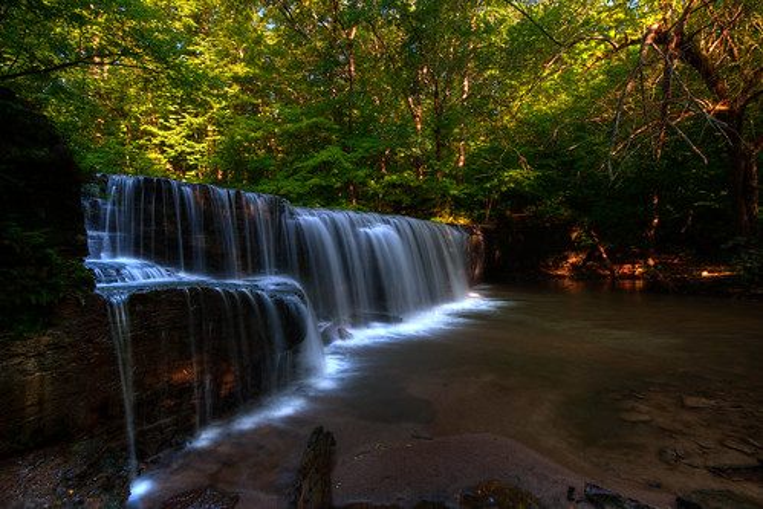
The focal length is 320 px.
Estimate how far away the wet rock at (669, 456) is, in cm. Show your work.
Edge pixels: (659, 449), (681, 460)
Actual size ≈ 19.1 cm
Size in the image = √((681 − 659)² + (460 − 449)²) = 25 px
Depth = focal length × actual size ÷ size in the image = 320 × 19.1 ÷ 25 = 244.5 cm
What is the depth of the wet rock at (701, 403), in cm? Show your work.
Edge pixels: (681, 401), (718, 403)
Actual size ≈ 38.6 cm
Size in the image = √((718 − 681)² + (403 − 401)²) = 37 px
Depth = focal length × actual size ÷ size in the image = 320 × 38.6 ÷ 37 = 333.8 cm
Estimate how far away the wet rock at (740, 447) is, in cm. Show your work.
Edge pixels: (722, 441), (757, 453)
Actual size ≈ 29.8 cm
Size in the image = √((757 − 722)² + (453 − 441)²) = 37 px
Depth = focal length × actual size ÷ size in the image = 320 × 29.8 ÷ 37 = 257.7 cm
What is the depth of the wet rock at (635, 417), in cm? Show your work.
Edge pixels: (620, 417), (651, 417)
Actual size ≈ 30.6 cm
Size in the image = 651 − 620 = 31 px
Depth = focal length × actual size ÷ size in the image = 320 × 30.6 ÷ 31 = 315.9 cm
